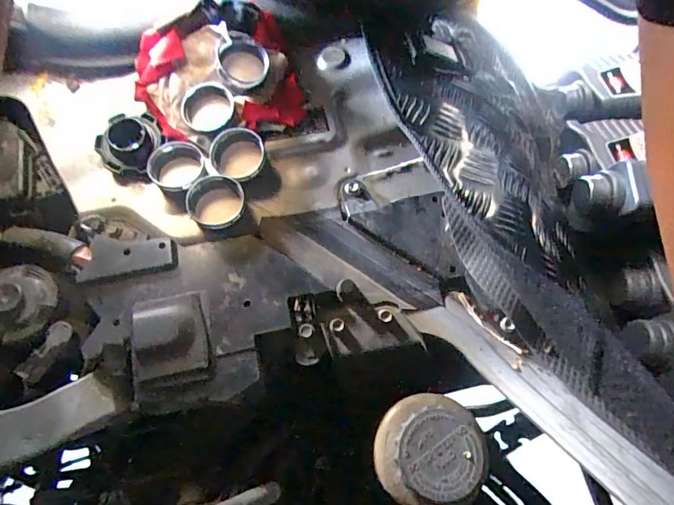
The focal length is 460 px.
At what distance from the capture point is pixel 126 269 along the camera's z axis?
39.1 cm

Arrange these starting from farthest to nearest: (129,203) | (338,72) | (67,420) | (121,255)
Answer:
(338,72) > (129,203) > (121,255) > (67,420)

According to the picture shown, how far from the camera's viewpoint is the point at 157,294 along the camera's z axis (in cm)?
38.2

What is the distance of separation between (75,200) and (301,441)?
32.3 cm

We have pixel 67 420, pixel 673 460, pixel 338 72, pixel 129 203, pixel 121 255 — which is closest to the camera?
pixel 673 460

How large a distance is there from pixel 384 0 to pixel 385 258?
12.29 inches

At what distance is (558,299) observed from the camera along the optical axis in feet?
1.132

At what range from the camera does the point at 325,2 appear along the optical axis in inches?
20.07

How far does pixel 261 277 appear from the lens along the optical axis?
0.393m

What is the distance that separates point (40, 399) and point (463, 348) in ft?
1.123

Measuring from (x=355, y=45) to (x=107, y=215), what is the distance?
0.309 meters

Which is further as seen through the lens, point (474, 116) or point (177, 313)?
point (474, 116)

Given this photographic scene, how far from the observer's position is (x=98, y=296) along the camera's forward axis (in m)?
0.386

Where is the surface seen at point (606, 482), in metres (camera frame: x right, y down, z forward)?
(0.181, 0.155, 0.310)

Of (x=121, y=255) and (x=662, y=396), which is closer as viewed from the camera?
(x=662, y=396)

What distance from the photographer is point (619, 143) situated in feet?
1.983

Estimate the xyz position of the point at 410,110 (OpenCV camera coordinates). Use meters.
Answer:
(0.074, -0.143, 0.464)

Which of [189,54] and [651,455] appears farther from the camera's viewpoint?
[189,54]

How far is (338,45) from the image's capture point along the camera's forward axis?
19.56 inches

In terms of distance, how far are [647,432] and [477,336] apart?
12.9 centimetres

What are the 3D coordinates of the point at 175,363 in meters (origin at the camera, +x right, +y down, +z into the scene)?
(-0.127, 0.087, 0.361)

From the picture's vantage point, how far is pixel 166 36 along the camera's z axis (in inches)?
18.52

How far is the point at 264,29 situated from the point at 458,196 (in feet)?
0.899
